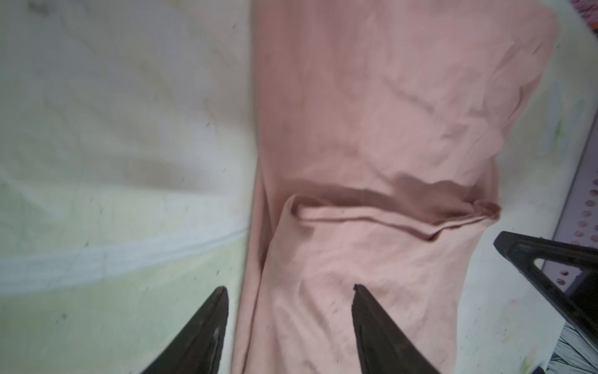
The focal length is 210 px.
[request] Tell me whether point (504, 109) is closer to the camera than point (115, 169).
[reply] No.
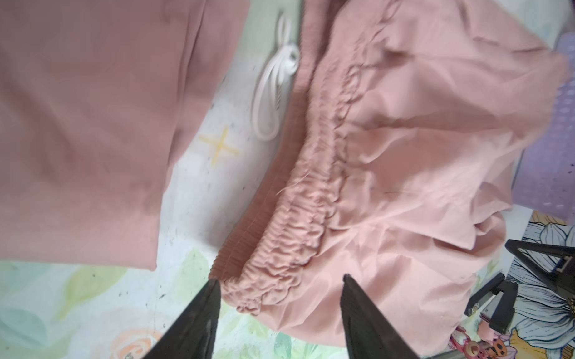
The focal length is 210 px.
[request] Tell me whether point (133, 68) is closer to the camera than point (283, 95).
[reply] Yes.
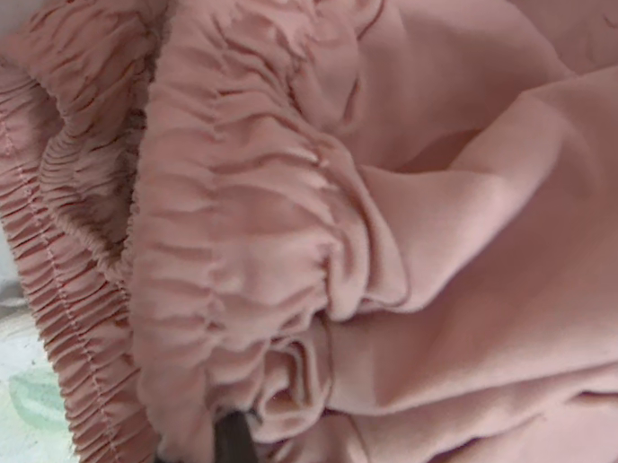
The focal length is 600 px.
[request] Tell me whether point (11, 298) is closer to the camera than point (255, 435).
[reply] No.
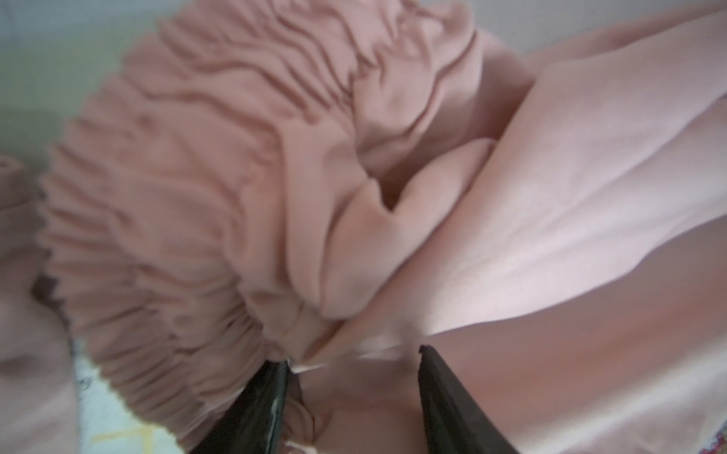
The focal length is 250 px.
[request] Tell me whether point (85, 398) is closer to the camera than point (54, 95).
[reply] No.
